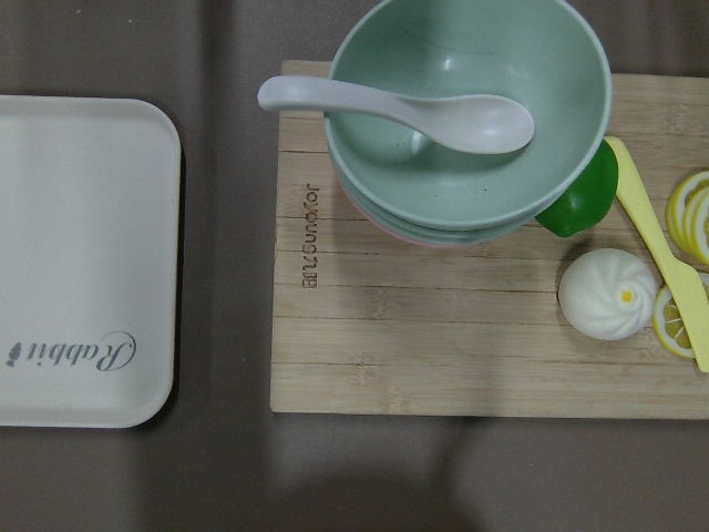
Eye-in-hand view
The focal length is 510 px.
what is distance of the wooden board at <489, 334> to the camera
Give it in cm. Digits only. 35.2
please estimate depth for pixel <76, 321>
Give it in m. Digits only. 0.357
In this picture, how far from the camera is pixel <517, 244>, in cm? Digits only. 35.2
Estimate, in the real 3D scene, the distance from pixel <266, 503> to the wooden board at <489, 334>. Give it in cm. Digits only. 19.4
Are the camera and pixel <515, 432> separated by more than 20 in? Nope
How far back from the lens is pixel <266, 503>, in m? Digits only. 0.356
